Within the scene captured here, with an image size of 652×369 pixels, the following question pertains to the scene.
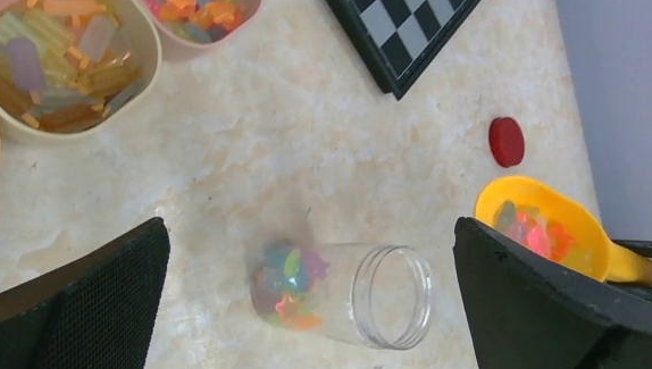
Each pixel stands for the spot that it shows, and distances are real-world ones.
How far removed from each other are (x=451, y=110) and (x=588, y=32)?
16.41 inches

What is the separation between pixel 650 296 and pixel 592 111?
22.99 inches

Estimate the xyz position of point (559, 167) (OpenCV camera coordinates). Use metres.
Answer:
(0.341, -0.025, 0.727)

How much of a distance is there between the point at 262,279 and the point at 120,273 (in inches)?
10.09

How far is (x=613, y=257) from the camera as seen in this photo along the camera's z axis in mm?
314

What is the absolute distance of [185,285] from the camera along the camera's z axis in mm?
332

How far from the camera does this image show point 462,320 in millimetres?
532

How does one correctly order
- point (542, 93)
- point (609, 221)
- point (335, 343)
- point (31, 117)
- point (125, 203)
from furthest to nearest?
point (609, 221) → point (542, 93) → point (335, 343) → point (125, 203) → point (31, 117)

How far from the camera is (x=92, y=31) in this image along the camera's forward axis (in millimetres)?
283

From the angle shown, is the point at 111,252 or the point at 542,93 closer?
the point at 111,252

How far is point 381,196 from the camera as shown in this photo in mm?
469

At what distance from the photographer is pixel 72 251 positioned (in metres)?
0.287

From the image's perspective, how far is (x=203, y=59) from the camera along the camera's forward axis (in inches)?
14.12

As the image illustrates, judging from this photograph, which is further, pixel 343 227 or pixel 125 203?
pixel 343 227

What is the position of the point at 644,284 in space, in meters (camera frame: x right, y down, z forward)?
(0.215, 0.067, 0.338)

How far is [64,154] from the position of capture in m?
0.290

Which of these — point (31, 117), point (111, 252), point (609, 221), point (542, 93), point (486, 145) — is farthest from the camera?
point (609, 221)

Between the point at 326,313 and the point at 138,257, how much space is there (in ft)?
0.659

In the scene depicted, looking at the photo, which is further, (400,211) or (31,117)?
(400,211)

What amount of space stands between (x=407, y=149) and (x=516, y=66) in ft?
0.913

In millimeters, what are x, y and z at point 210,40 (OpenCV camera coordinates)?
(-79, -99, 329)

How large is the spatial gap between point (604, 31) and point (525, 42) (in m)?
0.195

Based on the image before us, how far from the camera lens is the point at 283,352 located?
0.379 metres
